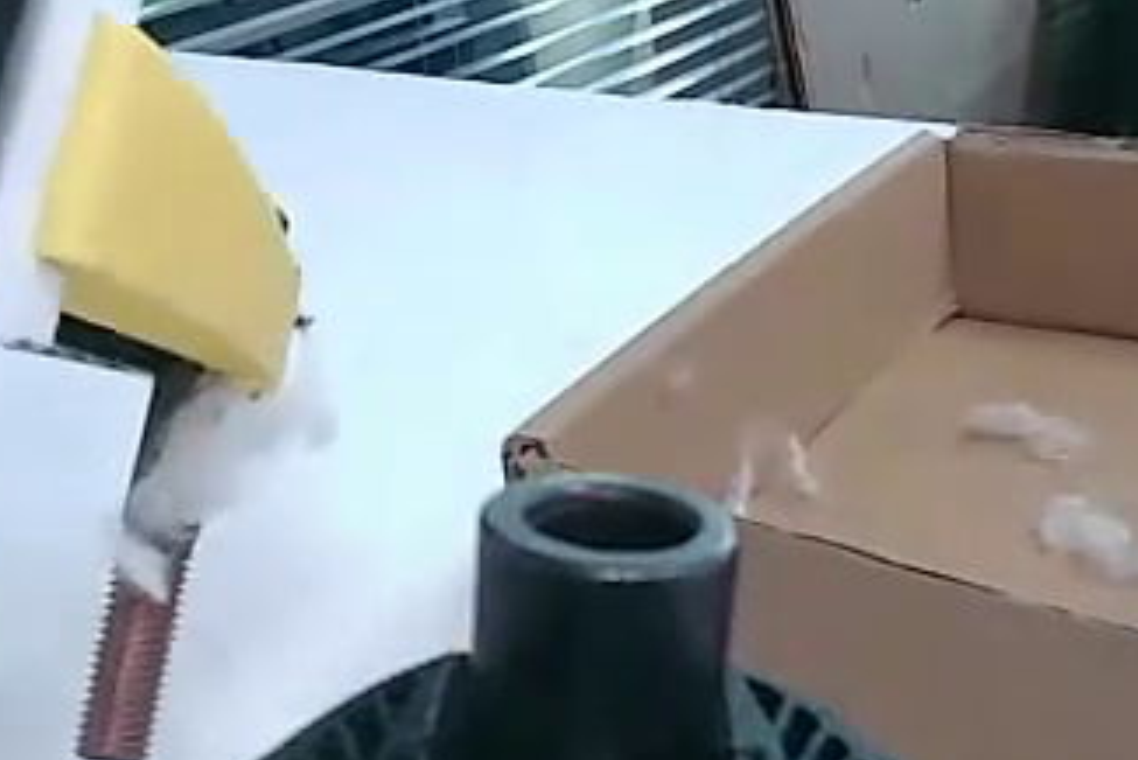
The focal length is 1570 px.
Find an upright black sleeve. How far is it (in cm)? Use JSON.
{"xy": [604, 723], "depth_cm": 11.6}
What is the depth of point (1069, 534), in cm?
26.7
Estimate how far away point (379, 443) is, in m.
0.341
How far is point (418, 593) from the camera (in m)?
0.287
